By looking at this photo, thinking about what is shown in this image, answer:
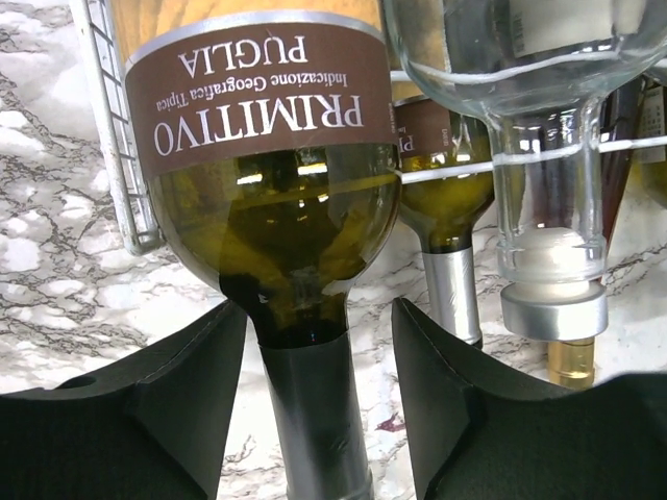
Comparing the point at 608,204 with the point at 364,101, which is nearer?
the point at 364,101

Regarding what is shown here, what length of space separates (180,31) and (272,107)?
2.6cm

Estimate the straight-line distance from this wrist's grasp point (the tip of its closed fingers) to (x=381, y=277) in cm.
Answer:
14.0

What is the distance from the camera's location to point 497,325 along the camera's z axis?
300 mm

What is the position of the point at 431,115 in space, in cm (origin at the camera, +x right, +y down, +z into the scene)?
(4.6, -6.8, 19.6)

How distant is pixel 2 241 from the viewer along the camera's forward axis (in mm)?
249

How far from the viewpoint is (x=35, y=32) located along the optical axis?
0.239 metres

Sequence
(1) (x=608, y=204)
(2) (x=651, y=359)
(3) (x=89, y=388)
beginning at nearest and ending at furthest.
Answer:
1. (3) (x=89, y=388)
2. (1) (x=608, y=204)
3. (2) (x=651, y=359)

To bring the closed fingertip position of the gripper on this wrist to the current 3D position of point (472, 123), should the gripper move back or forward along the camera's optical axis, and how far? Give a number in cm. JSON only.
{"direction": "forward", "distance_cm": 5.5}

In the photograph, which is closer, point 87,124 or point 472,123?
point 472,123

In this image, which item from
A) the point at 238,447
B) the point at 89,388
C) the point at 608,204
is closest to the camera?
the point at 89,388

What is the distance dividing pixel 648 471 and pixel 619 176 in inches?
9.99

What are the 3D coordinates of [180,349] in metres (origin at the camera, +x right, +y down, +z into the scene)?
(-0.036, 0.022, 0.095)

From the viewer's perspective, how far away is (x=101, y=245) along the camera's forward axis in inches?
10.11

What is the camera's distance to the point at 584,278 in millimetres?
129

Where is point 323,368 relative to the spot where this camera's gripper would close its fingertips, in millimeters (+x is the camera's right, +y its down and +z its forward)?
(3, 14, -32)

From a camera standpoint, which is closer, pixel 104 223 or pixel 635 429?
pixel 635 429

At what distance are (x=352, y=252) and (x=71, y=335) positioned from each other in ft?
0.783

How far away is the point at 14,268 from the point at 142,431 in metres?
0.248

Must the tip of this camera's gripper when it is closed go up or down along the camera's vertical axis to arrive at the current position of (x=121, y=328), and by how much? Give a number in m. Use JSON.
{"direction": "down", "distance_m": 0.029}

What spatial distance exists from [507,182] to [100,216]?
0.779ft

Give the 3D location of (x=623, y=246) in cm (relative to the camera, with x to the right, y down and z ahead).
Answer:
(21.8, -0.7, 30.7)

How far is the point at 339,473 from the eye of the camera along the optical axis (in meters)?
0.123

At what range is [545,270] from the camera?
5.13 inches

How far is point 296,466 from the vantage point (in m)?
0.124

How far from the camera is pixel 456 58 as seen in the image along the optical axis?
4.80 inches

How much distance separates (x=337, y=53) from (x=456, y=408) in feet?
0.255
